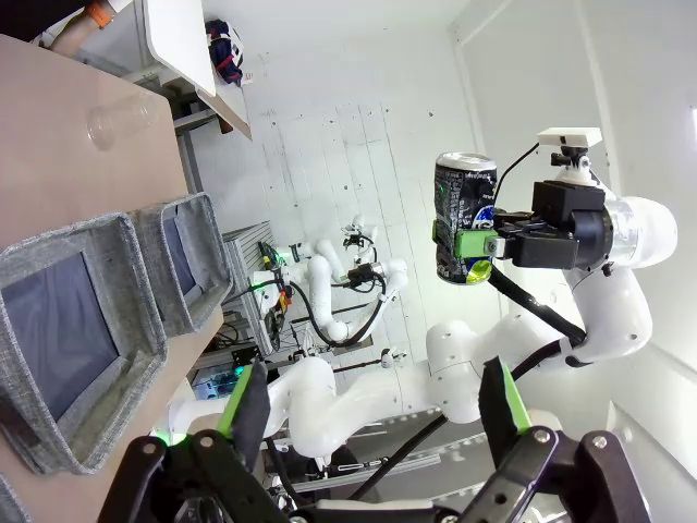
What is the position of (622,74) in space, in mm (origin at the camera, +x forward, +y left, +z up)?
(1437, -1315, 942)

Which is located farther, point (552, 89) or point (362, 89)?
point (362, 89)

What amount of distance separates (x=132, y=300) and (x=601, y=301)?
2.077 ft

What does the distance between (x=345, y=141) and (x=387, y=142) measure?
37.6 cm

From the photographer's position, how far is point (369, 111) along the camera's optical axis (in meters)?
3.37

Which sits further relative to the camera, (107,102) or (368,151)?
(368,151)

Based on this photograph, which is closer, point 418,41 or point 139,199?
point 139,199

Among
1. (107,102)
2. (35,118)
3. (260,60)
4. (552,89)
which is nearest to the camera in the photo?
(35,118)

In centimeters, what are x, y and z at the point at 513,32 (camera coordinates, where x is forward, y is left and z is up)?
(221.1, -110.1, 161.5)

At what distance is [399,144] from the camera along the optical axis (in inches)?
136.19

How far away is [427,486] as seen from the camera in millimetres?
3125

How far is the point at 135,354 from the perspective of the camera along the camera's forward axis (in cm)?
50.7

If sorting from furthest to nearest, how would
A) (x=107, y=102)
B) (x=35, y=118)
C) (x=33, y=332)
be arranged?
1. (x=107, y=102)
2. (x=35, y=118)
3. (x=33, y=332)

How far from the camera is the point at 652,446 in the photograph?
174.2cm

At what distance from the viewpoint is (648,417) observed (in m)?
1.79

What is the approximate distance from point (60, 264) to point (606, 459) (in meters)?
0.54

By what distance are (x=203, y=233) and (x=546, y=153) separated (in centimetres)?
235.4

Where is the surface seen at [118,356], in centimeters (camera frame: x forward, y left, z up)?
(48.2, 33.3, -12.6)

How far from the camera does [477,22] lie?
262.1cm

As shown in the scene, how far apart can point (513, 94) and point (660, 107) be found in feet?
4.57

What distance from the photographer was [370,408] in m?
0.76

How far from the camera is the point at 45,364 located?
0.34 meters

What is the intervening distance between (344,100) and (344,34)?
61.8cm
